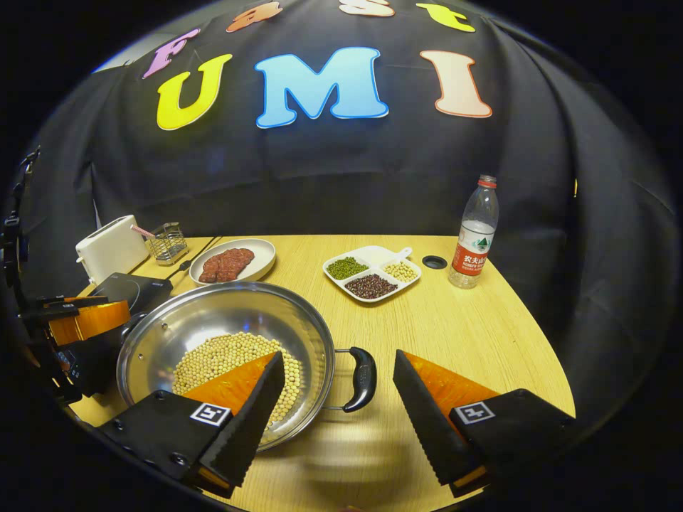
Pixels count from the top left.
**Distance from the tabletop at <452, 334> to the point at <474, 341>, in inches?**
about 1.5 inches

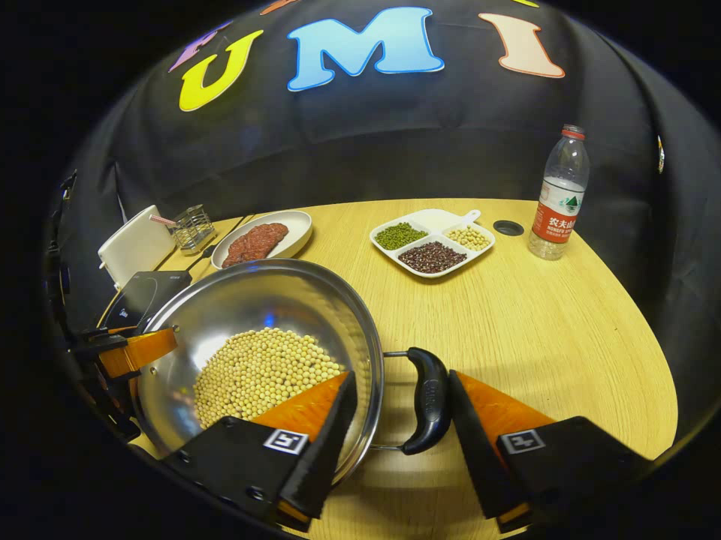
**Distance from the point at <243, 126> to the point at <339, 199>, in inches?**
about 14.8 inches

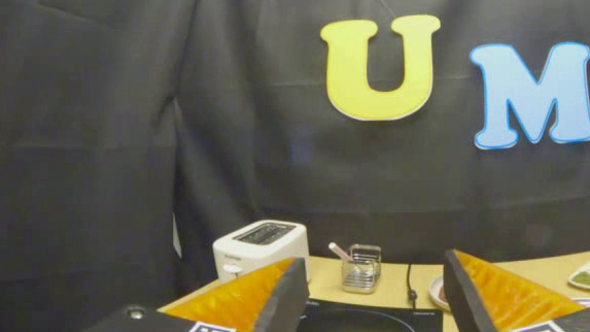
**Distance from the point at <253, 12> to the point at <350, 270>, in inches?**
about 38.1 inches

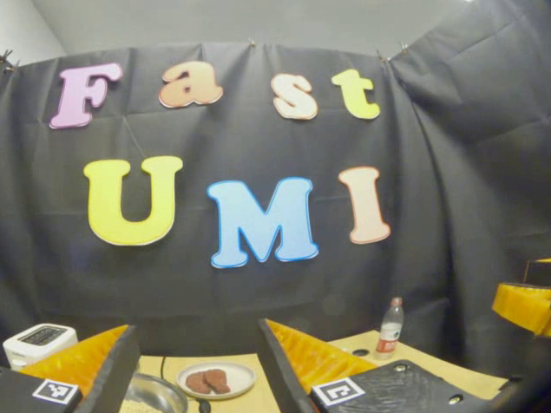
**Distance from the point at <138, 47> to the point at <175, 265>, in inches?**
about 45.7 inches

